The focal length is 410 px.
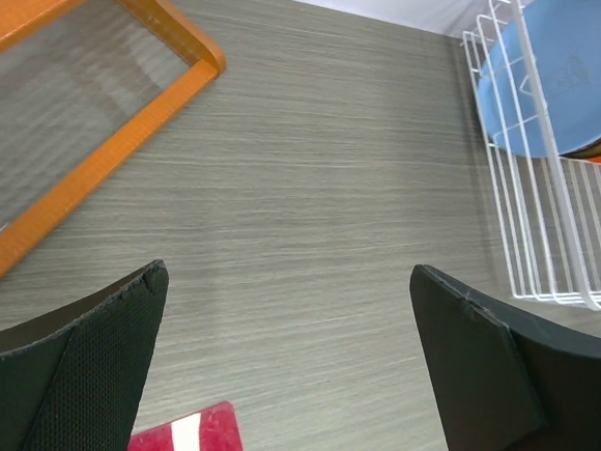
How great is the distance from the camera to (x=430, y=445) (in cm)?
40.0

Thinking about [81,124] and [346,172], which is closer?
[81,124]

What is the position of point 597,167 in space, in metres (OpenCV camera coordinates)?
(0.471, -0.092, 0.636)

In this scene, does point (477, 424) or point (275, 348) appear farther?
point (275, 348)

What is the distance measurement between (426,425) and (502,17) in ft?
1.712

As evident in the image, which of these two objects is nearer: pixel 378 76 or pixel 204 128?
pixel 204 128

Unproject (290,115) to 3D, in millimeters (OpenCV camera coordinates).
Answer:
(-10, -116, 430)

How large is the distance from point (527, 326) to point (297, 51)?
43.0 centimetres

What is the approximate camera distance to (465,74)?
56.6 cm

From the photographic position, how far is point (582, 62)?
451mm

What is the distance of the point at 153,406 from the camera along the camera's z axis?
0.313 metres

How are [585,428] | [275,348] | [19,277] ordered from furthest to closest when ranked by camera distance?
[275,348] > [19,277] > [585,428]

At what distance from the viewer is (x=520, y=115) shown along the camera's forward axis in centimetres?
47.4

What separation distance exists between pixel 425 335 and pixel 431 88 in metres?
0.467

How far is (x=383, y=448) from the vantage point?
380 millimetres

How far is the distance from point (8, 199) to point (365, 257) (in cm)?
31.5

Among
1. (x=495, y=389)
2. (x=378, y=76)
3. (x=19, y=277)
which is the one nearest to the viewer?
(x=495, y=389)

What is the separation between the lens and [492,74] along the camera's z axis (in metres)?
0.510

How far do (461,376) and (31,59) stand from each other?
39.3cm

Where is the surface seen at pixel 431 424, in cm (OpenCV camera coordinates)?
(13.1, 20.0, 40.7)

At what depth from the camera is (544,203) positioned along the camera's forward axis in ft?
1.845

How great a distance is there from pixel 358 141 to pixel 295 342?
22.9cm

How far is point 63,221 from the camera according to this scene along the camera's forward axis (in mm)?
319
